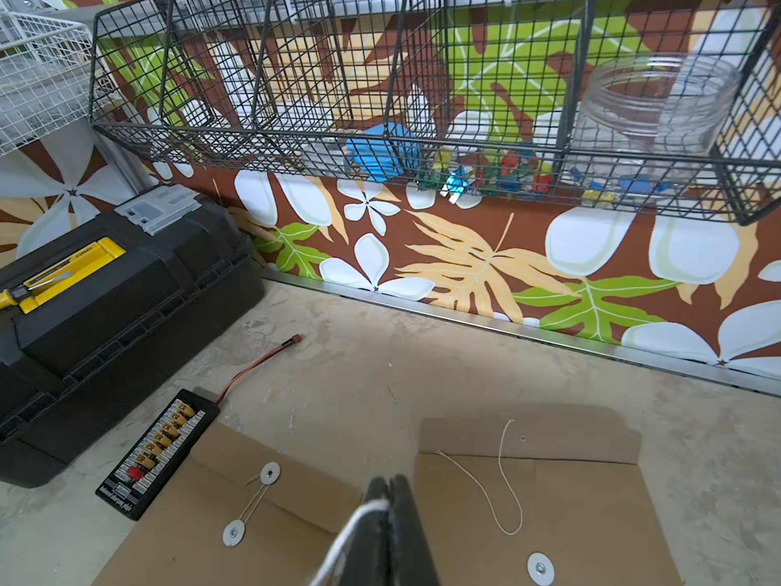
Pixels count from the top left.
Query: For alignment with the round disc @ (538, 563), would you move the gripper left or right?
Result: Right.
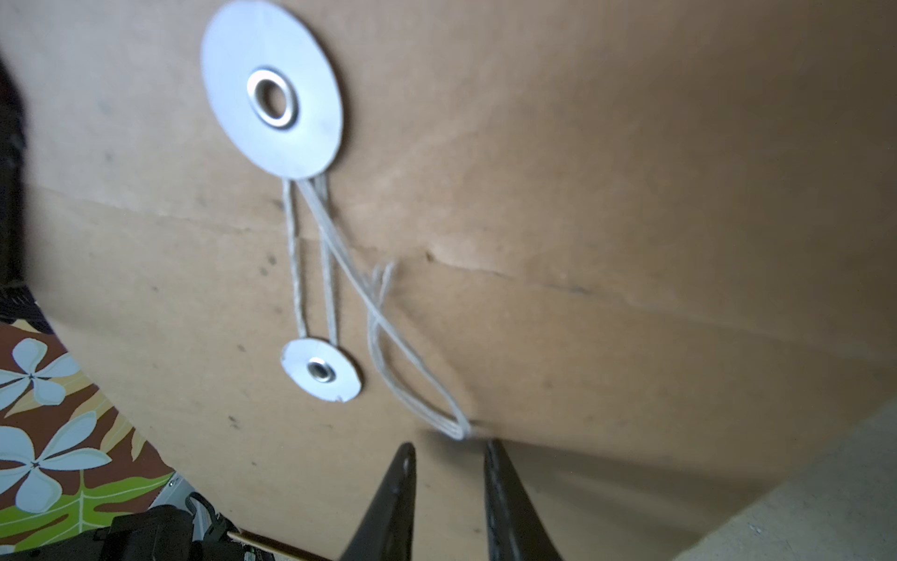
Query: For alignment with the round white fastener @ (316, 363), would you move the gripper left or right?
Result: Left.
